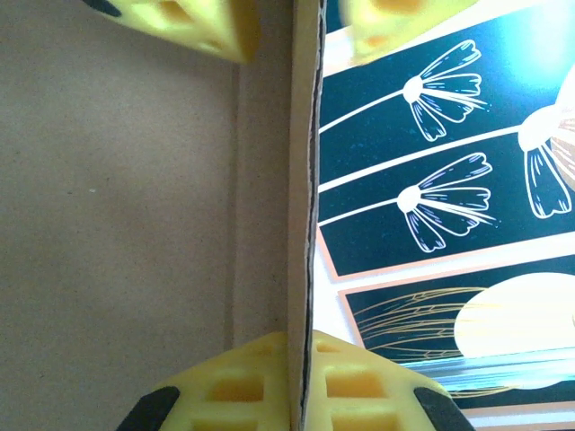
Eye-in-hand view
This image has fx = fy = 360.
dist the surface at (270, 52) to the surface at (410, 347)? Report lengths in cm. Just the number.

66.8

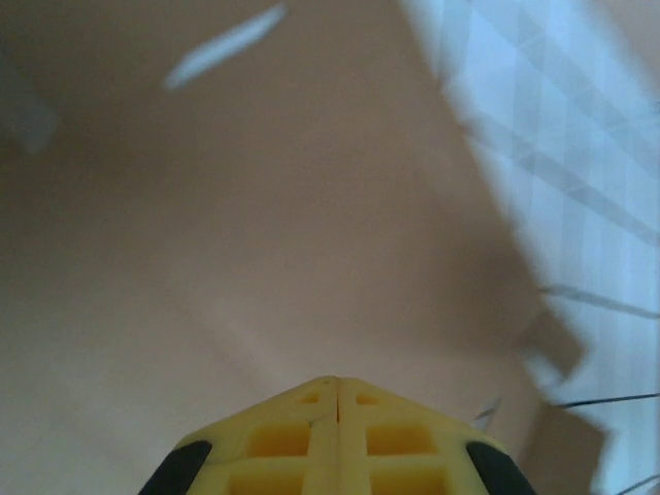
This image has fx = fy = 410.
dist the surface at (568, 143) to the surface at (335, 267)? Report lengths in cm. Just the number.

30.9

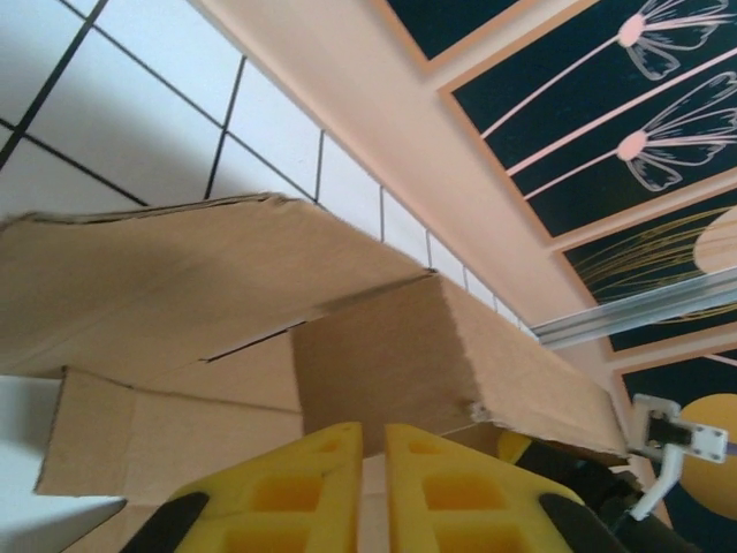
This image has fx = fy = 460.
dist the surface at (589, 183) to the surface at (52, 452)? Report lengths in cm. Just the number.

60.5

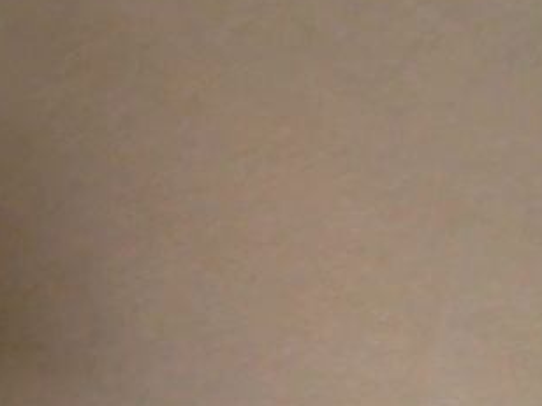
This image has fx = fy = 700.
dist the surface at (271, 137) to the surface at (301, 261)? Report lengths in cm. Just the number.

2.9

